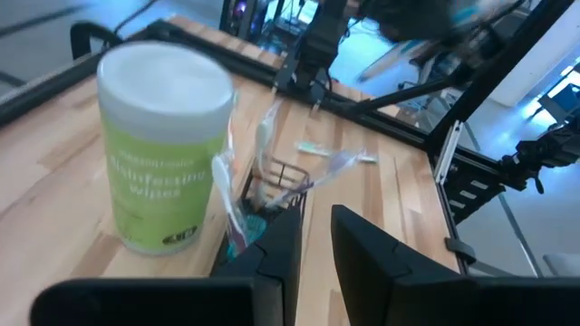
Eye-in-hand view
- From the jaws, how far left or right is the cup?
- 113 mm left
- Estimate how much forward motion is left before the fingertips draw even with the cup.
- 126 mm
